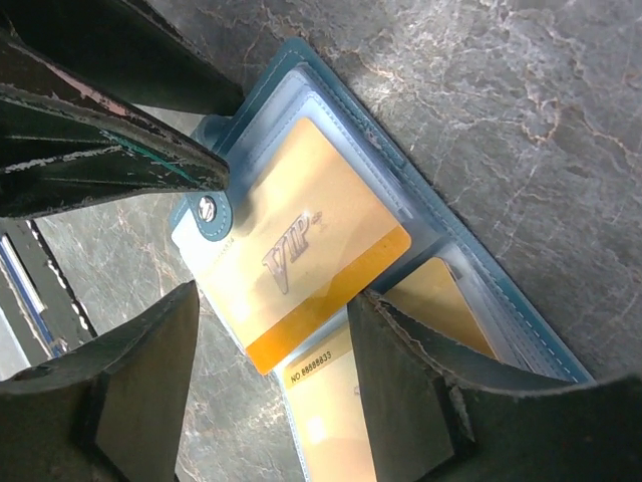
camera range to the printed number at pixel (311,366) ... 0.157 m
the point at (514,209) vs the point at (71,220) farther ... the point at (71,220)
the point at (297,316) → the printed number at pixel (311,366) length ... 0.020 m
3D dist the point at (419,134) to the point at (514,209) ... 0.034 m
